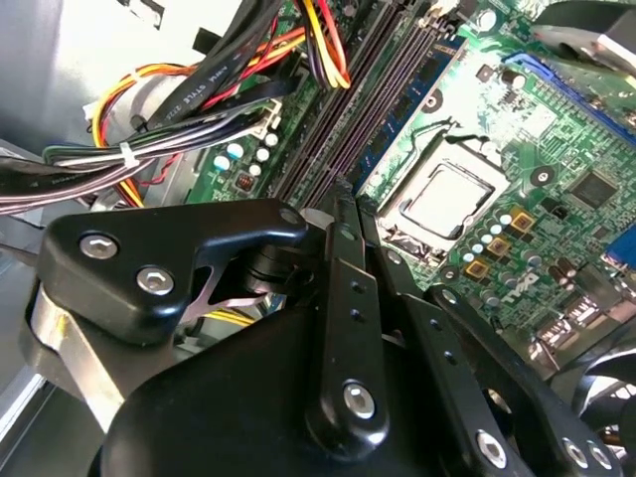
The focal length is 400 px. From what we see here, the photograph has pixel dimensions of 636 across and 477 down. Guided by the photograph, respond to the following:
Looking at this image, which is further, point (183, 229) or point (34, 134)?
point (34, 134)

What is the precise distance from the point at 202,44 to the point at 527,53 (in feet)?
0.422

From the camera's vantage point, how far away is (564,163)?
20.0 centimetres

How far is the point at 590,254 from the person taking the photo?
230 mm

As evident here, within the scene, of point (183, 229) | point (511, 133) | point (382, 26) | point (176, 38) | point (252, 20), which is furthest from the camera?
point (511, 133)

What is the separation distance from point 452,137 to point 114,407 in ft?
0.589

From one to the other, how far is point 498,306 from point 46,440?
26.4 cm

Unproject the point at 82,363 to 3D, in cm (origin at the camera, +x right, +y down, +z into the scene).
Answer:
(-4.1, 2.2, 6.8)

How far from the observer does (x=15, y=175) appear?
0.401 feet

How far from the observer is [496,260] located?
232mm

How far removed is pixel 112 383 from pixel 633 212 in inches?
10.23

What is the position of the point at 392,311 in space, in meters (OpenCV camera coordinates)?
(0.020, 0.019, 0.102)

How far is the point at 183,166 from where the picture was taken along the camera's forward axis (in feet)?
0.691

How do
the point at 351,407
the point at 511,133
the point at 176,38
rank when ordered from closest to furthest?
the point at 351,407 → the point at 176,38 → the point at 511,133

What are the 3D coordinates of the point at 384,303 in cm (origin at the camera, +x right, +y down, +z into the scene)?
(1.8, 1.8, 10.7)

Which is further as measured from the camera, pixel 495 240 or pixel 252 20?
pixel 495 240

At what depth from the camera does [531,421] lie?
0.280 feet

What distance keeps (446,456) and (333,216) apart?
0.297 ft

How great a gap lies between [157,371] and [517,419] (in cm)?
8.0

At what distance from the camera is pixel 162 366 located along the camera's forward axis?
6.9 centimetres

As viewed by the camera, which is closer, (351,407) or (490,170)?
(351,407)

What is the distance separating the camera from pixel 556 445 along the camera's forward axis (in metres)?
0.077

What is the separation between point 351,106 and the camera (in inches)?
7.12
